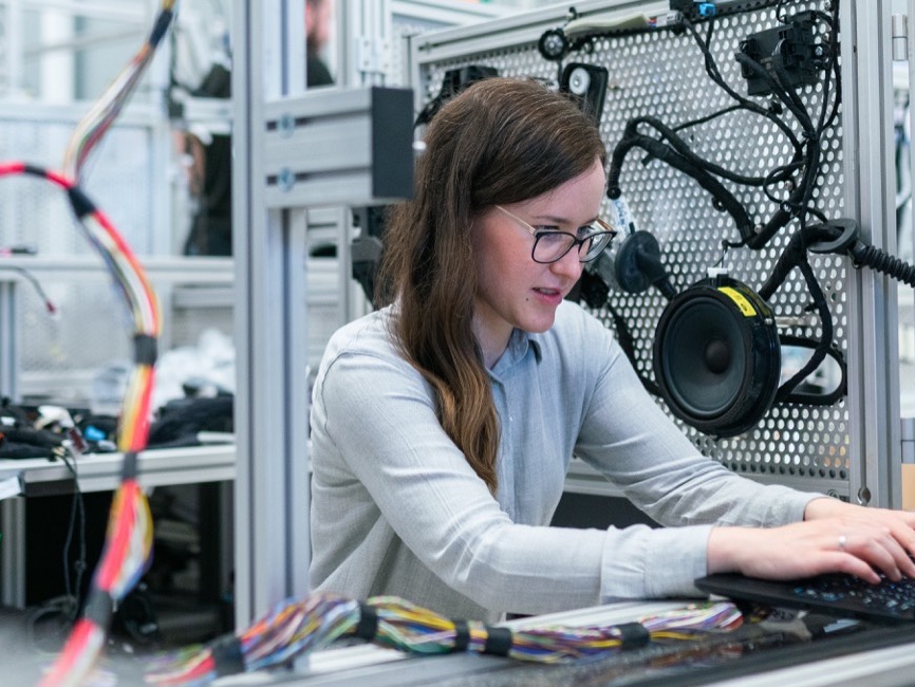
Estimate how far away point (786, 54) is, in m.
1.597
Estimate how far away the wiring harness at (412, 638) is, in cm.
89.6
